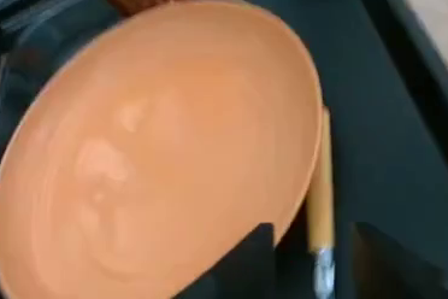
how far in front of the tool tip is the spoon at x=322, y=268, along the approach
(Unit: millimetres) 90 mm
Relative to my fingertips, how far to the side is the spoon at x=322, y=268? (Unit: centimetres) 1.7 cm to the right
